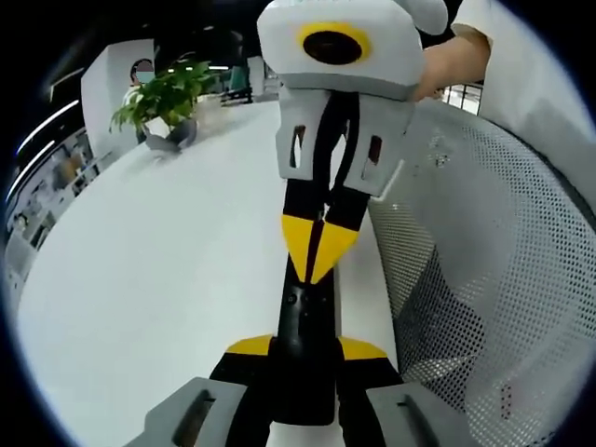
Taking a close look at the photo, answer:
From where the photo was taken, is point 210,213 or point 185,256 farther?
point 210,213

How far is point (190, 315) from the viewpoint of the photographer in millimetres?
137

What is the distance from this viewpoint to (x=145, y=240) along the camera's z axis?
19.6 cm

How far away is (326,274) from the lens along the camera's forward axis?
0.15 m

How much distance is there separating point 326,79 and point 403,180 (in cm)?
16.9

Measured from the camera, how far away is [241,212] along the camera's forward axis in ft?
0.76

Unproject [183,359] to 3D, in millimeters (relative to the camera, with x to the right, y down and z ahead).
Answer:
(-97, 95, 109)

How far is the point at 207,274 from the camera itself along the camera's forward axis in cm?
16.7

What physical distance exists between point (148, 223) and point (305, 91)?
0.901ft

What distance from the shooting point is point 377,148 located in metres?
0.10

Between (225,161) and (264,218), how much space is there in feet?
0.70

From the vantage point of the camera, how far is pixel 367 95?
0.09 meters

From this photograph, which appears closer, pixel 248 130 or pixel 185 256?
pixel 185 256

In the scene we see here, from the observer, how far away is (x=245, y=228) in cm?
21.1

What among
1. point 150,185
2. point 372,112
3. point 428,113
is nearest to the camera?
point 372,112

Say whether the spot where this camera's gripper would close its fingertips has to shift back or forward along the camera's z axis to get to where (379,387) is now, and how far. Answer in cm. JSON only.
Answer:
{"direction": "back", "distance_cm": 7.0}

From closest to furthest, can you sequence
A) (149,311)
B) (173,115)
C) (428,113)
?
1. (149,311)
2. (428,113)
3. (173,115)

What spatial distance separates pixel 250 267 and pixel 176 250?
97mm

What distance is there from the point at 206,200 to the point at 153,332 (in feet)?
0.63

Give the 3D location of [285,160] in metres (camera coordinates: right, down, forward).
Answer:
(-0.015, -0.050, 0.120)

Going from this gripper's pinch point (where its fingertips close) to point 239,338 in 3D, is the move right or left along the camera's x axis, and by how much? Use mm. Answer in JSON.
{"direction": "left", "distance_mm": 49}

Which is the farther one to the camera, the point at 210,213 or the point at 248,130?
the point at 248,130

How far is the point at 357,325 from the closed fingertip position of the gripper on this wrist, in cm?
4.5

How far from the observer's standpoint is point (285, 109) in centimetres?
10.6

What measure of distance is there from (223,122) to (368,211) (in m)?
0.62

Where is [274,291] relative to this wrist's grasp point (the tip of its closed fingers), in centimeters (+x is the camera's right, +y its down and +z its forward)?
(-2.5, -0.6, 3.4)

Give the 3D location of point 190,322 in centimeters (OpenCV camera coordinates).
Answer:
(-9.8, 7.0, 13.2)
